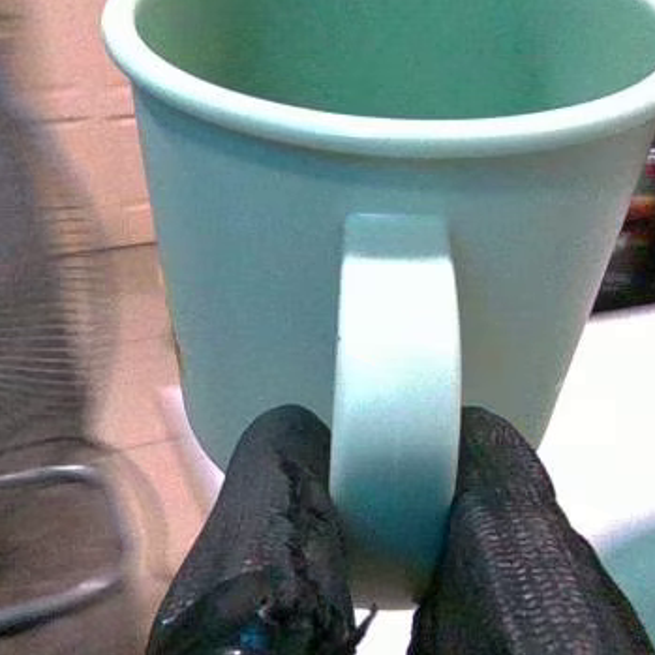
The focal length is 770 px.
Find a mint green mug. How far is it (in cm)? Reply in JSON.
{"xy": [400, 181], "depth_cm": 8.6}
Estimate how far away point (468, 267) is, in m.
0.096
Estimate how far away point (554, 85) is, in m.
0.140
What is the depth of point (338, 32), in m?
0.147
